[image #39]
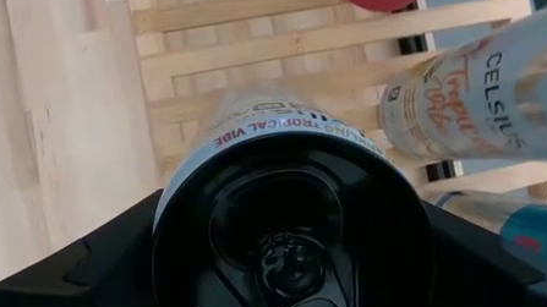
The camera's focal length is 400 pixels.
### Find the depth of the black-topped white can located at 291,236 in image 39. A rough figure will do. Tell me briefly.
That's 8 centimeters.

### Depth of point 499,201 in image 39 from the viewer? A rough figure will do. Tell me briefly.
Close to 20 centimeters.

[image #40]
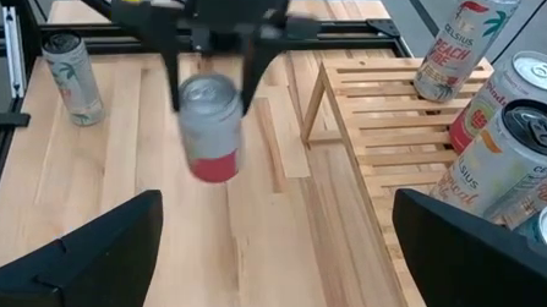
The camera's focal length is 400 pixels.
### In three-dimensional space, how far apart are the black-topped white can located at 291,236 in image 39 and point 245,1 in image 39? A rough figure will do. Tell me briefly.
Roughly 19 centimeters.

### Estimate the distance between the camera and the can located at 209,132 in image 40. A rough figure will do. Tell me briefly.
I'd estimate 37 centimeters.

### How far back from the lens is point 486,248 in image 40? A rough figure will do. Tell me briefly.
Roughly 7 centimeters.

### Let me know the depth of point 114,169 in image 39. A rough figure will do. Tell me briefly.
About 38 centimeters from the camera.

